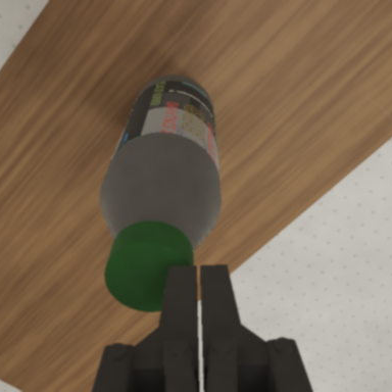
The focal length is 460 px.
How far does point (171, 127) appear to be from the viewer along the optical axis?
209mm

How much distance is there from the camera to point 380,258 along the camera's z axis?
36.1 cm

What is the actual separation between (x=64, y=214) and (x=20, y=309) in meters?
0.105

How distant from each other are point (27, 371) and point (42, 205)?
17.9 centimetres

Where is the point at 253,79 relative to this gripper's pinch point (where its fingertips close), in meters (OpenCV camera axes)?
(0.035, -0.106, 0.138)

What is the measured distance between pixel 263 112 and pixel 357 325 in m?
0.213

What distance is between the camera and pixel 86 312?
387 millimetres

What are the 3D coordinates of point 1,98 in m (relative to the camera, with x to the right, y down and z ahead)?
(-0.124, -0.062, 0.299)

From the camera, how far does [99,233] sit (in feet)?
1.143

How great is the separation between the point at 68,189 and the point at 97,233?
1.60 inches

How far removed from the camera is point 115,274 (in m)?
0.155

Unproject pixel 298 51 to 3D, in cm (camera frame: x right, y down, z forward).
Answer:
(6.3, -8.9, 28.3)

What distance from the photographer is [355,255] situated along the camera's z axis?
0.360 metres

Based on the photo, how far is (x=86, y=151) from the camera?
31.6 cm

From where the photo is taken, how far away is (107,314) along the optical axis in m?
0.387

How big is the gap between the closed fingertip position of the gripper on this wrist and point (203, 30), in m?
0.181

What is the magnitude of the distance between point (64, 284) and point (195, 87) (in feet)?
0.640

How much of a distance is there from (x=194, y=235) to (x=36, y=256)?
22.3 cm

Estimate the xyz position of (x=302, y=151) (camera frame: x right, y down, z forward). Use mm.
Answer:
(73, -30, 315)

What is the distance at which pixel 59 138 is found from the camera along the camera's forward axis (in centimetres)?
31.2
